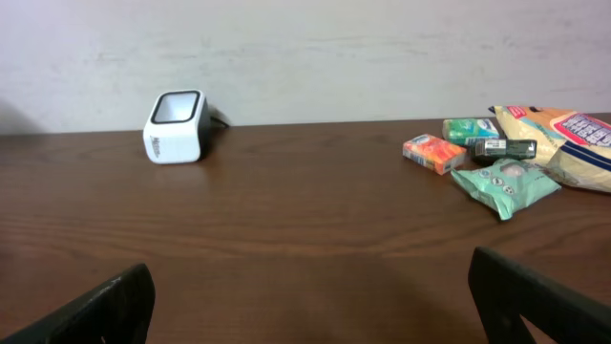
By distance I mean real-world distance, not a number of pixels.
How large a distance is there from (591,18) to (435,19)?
9.62 inches

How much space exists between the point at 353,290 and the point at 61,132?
2.310 ft

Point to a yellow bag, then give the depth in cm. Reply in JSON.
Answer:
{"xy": [563, 129], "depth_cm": 41.9}

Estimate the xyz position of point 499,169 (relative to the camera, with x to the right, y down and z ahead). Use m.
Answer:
(0.238, -0.001, 0.371)

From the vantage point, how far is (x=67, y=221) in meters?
0.40

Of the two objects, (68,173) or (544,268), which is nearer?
(544,268)

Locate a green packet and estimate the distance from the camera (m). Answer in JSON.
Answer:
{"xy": [506, 184], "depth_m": 0.351}

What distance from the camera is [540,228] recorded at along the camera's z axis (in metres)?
0.34

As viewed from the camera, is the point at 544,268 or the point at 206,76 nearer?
the point at 544,268

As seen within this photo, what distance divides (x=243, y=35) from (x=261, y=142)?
0.19 metres

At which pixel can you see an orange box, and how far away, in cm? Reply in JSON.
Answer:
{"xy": [434, 151], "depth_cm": 43.0}

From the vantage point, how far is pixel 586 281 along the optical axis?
278 millimetres

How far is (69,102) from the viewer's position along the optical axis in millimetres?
622

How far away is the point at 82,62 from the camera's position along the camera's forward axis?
0.58m

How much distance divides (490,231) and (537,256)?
0.05 metres

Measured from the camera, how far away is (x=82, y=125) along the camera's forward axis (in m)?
0.65

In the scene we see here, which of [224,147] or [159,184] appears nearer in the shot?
[159,184]

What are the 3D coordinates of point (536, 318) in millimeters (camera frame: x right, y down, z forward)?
(51, 32, 67)

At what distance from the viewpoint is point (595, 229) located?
33.2 centimetres

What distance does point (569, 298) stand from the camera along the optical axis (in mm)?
61

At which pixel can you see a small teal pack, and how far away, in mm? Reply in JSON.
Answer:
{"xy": [470, 129], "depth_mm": 476}
